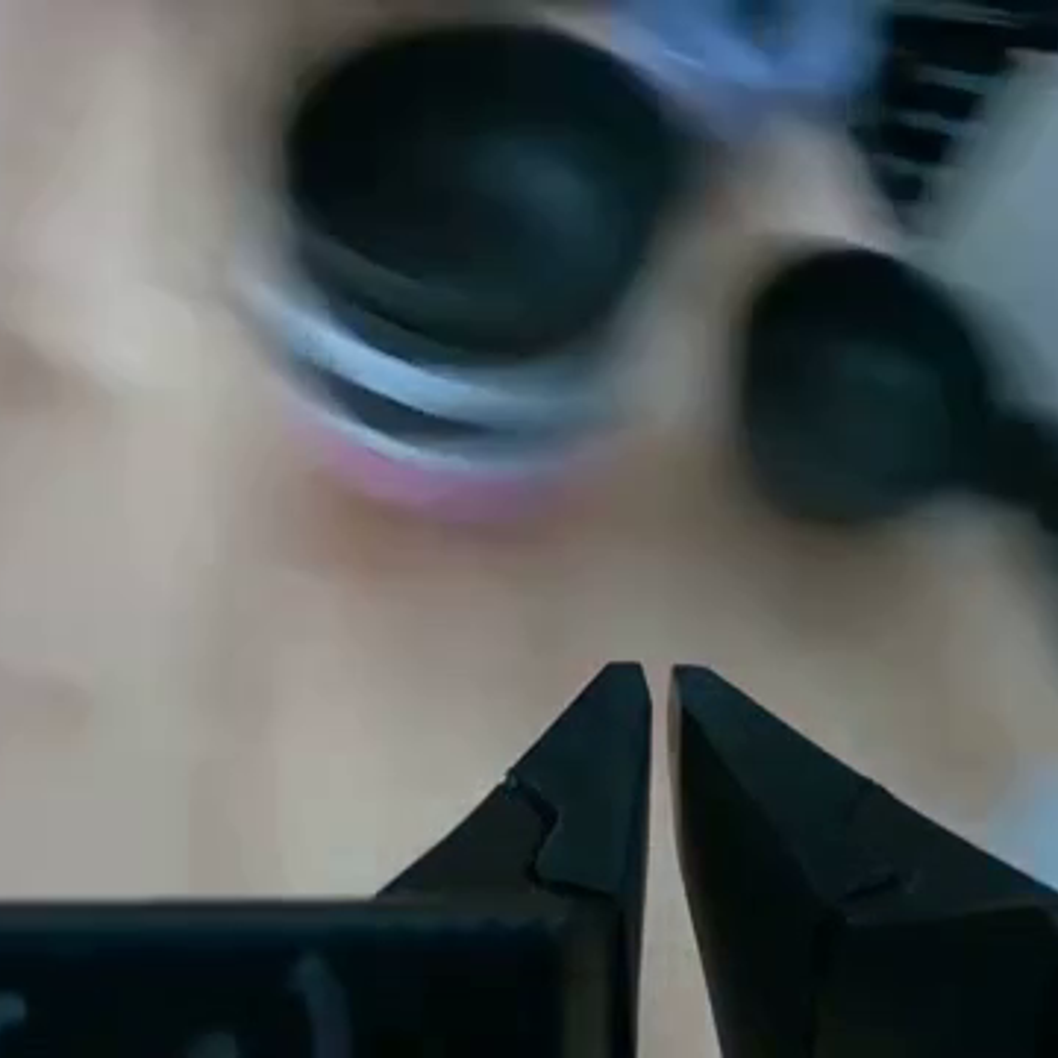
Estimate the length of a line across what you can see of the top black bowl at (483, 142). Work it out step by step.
Actual size ≈ 13.1 cm
Edge pixels: (300, 105), (643, 245)
Size in the image = √((643 - 300)² + (245 - 105)²) = 370 px
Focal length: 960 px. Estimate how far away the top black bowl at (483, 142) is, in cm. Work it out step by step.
Depth = focal length · actual size / size in the image = 960 · 13.1 / 370 = 34.0 cm
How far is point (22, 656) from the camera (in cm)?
35.4
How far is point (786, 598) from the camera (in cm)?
43.3
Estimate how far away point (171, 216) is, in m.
0.48
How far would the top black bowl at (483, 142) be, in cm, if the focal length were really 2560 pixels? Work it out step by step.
Depth = focal length · actual size / size in the image = 2560 · 13.1 / 370 = 90.6 cm
